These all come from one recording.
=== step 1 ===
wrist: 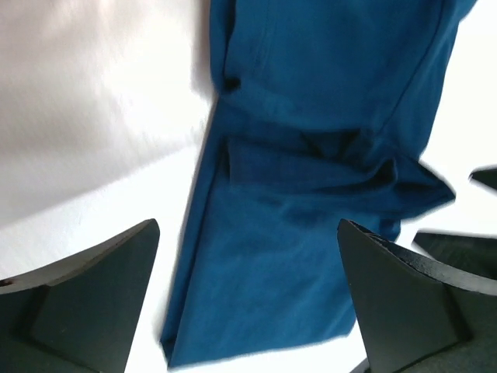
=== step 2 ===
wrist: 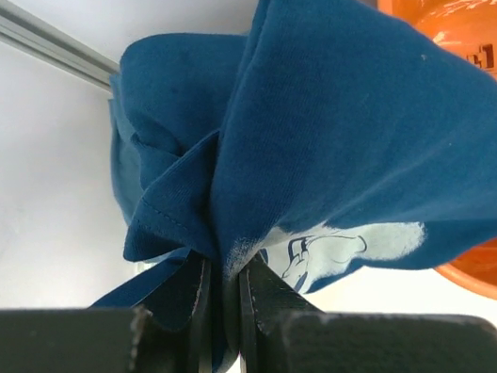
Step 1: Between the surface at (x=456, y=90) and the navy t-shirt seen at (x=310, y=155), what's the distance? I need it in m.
0.186 m
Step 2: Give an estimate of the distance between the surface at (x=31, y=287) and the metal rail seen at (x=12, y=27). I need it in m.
Around 0.277 m.
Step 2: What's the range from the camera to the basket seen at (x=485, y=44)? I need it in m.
Close to 0.333 m.
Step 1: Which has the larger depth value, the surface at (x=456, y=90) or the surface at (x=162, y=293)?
That would be the surface at (x=456, y=90).
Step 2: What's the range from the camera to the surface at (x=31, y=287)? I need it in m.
It's 0.387 m away.
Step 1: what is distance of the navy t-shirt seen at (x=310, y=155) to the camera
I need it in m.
Depth: 0.219 m.
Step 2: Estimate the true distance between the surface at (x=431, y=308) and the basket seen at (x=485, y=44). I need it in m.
roughly 0.246 m
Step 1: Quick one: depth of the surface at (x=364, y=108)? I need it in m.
Approximately 0.229 m.
